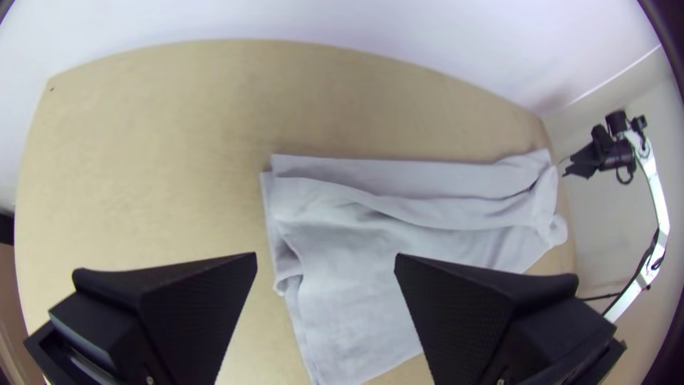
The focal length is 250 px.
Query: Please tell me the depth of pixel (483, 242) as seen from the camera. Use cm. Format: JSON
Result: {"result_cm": 27.1}
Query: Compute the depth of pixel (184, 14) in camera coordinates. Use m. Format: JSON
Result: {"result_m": 0.180}
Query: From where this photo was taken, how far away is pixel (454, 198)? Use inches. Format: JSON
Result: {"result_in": 10.6}
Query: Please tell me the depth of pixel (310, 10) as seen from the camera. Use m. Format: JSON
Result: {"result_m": 0.230}
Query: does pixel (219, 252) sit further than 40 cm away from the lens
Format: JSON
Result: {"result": false}
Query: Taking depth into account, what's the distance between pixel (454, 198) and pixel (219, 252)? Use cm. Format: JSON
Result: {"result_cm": 25.9}
